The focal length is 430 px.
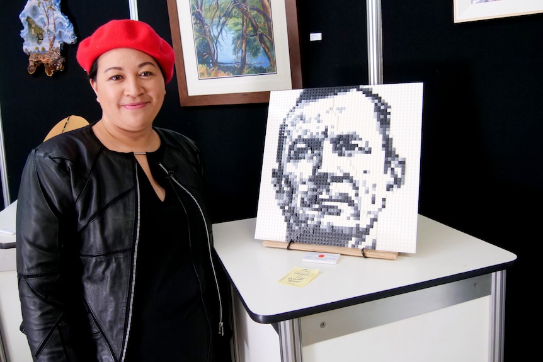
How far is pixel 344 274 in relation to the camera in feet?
3.81

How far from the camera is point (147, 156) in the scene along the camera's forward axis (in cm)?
120

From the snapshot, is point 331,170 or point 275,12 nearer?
point 331,170

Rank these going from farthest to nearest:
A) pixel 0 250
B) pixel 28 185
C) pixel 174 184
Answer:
pixel 0 250 → pixel 174 184 → pixel 28 185

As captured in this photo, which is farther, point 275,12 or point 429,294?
point 275,12

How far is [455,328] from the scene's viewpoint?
1.20 metres

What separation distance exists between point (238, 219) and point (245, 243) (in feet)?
1.63

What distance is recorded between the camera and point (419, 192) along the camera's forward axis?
1.77 m

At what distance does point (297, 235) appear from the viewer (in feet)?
4.42

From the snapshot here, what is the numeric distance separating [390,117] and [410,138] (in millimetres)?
87

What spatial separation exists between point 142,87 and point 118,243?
407 millimetres

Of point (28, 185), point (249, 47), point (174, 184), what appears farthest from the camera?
point (249, 47)

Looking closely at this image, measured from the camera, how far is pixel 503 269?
3.84 feet

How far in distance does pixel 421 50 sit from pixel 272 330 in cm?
117

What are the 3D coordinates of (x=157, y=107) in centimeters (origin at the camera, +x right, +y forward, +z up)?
(-31, 119, 20)

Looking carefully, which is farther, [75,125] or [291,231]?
[75,125]

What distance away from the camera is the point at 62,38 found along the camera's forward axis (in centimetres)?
175

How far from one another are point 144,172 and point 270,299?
1.58 ft

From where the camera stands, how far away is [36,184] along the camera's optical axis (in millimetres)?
1011

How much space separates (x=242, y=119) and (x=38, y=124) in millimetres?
854

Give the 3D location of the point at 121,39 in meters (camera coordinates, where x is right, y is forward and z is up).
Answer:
(-0.38, 1.09, 0.36)

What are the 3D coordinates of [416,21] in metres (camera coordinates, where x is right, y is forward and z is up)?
(0.55, 1.63, 0.60)

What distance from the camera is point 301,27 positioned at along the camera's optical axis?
175 cm
